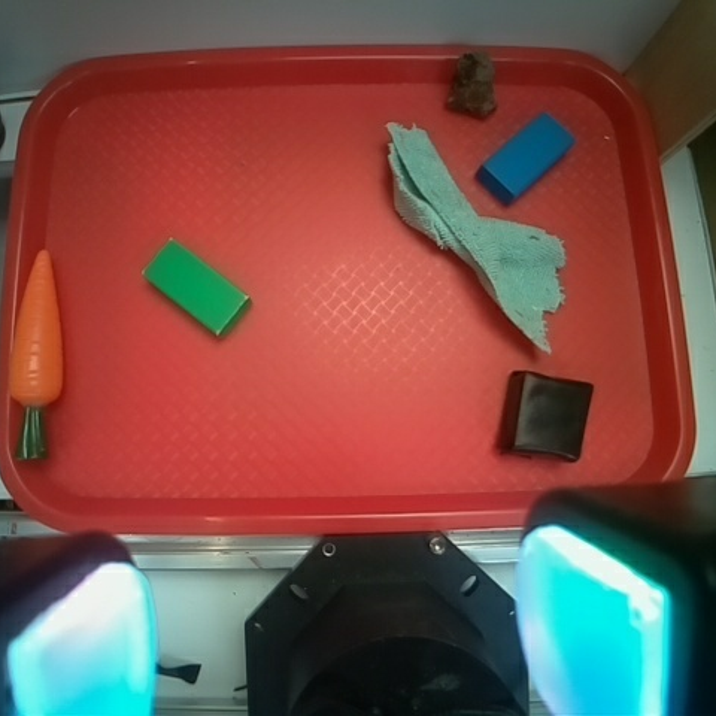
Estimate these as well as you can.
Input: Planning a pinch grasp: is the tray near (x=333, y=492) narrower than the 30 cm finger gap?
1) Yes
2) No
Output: 2
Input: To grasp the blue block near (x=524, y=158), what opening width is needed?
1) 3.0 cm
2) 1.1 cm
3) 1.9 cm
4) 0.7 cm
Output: 1
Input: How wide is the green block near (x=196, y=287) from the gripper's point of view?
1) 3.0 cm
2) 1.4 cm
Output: 1
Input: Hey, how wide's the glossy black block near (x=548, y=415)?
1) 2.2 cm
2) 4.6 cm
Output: 2
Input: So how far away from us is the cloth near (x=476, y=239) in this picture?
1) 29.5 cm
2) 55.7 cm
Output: 1
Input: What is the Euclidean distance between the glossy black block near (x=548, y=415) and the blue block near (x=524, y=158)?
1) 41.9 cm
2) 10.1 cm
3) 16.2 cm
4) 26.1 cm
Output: 3
